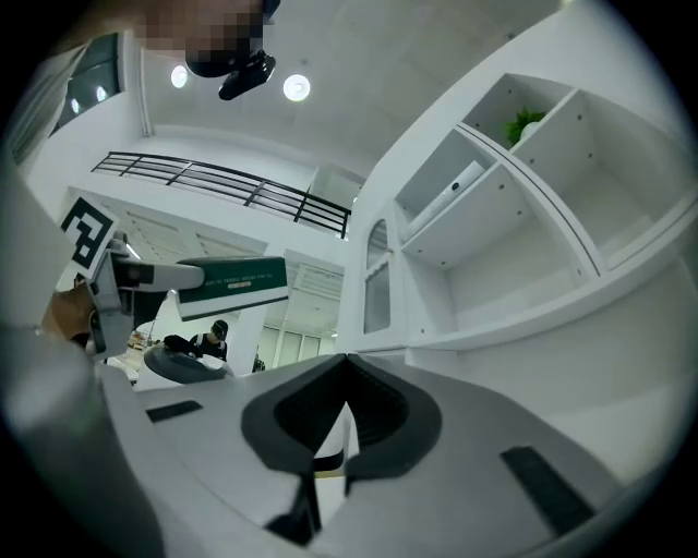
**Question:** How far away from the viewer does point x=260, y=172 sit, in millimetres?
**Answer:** Estimated at 2589 millimetres.

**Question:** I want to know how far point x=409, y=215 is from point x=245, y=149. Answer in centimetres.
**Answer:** Roughly 404.3 centimetres.

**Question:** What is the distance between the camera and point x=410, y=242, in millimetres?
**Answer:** Roughly 503 millimetres.

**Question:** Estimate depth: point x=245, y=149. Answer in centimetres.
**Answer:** The camera is 268.4 centimetres from point x=245, y=149.

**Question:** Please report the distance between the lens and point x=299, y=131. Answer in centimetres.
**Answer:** Somewhere near 256.5 centimetres.

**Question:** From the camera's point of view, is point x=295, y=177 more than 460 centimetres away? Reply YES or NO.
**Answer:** NO

